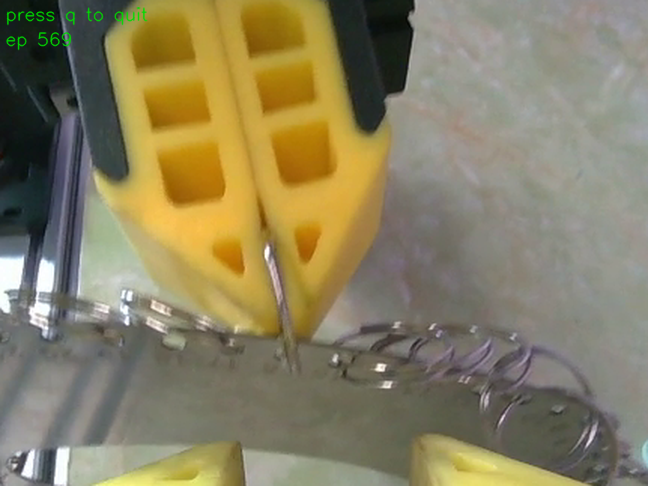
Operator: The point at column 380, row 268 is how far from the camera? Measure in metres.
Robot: Approximately 0.370 meters.
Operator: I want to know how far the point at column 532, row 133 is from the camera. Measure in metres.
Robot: Approximately 0.472 meters.
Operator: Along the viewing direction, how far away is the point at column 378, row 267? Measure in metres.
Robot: Approximately 0.371 meters.
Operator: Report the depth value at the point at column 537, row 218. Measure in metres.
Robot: Approximately 0.413 meters.
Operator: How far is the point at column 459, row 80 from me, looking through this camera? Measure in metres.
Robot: Approximately 0.508 meters.
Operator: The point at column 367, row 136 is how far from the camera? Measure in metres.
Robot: Approximately 0.101 meters.
